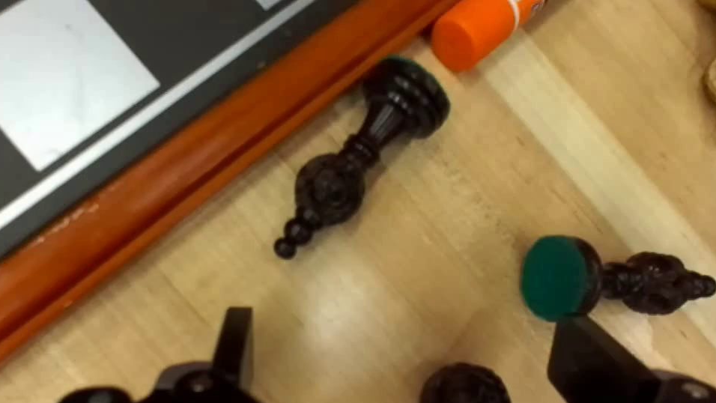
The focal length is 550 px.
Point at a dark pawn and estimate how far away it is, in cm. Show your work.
Location: (404, 94)
Opposite edges: (296, 211), (429, 74)
Apparent size = √((429 − 296)² + (211 − 74)²) = 191 px
Actual size ≈ 5.6 cm
Distance = focal length × actual size ÷ apparent size = 550 × 5.6 ÷ 191 = 16.1 cm
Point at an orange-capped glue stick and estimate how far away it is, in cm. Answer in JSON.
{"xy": [478, 25], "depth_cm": 17.7}
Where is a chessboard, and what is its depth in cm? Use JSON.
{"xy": [1, 100], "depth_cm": 14.5}
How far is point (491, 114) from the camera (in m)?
0.20
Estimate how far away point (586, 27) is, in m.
0.21
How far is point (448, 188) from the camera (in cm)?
18.9
